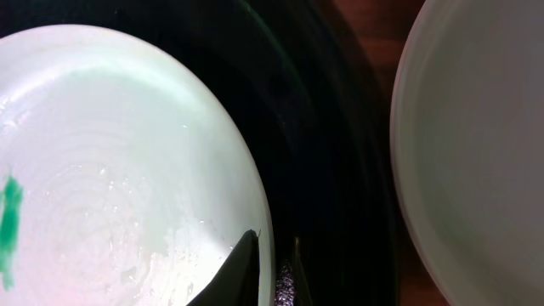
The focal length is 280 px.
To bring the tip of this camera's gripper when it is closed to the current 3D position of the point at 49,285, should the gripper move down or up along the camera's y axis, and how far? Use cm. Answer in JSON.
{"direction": "down", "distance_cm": 2.9}

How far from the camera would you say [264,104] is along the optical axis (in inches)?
4.70

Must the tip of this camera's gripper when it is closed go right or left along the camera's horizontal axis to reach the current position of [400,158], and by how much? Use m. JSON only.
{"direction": "right", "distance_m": 0.047}

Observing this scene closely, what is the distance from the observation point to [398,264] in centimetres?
10.7

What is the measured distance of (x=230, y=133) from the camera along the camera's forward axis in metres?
0.12

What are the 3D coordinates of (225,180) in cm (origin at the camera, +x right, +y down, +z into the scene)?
(-1.9, 1.2, 12.0)

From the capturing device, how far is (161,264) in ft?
0.40

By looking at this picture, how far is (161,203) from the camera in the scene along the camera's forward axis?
12.4cm

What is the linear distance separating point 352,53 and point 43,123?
15.0 cm

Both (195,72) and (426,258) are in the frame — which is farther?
(195,72)

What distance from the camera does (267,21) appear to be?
0.385 feet

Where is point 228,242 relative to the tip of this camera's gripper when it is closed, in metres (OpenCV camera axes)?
(-0.017, 0.004, 0.023)

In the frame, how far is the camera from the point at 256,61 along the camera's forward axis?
0.12m

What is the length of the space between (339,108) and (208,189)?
6.5cm

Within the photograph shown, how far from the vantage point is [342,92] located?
11.2cm

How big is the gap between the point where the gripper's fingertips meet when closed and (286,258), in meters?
0.02

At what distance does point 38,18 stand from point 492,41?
0.21 m

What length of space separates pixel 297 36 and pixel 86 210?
12.5cm

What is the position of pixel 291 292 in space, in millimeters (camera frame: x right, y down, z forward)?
(9, 57, 111)

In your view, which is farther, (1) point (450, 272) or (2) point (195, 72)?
(2) point (195, 72)

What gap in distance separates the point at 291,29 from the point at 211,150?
0.203 feet

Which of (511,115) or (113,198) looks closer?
(511,115)

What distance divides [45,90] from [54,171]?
0.132ft

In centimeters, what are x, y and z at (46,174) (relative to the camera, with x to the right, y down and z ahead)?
(-10.9, 1.1, 13.3)

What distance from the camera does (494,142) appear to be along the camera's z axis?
0.10 m
